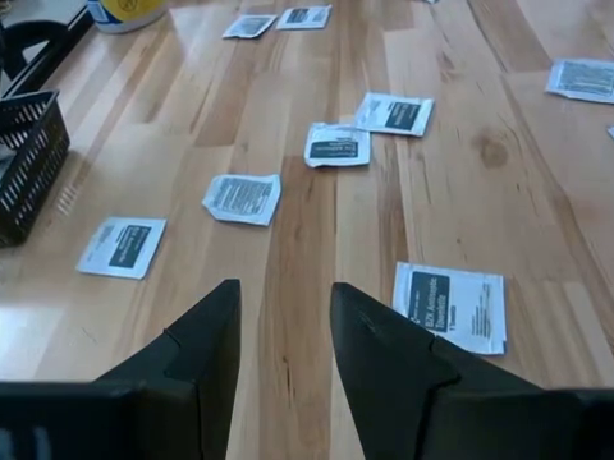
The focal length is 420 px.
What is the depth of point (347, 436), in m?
0.203
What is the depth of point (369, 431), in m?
0.082
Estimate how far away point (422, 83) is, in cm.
37.3
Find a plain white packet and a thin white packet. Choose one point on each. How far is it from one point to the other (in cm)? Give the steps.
Plain white packet: at (338, 142), depth ≈ 34.0 cm
Thin white packet: at (591, 81), depth ≈ 32.9 cm
Gap in the image plane ≈ 20.7 cm
Depth gap = 34.0 - 32.9 = 1.1 cm
Total distance = √(gap in the image plane² + depth gap²) = √(20.7² + 1.1²) = 20.7 cm
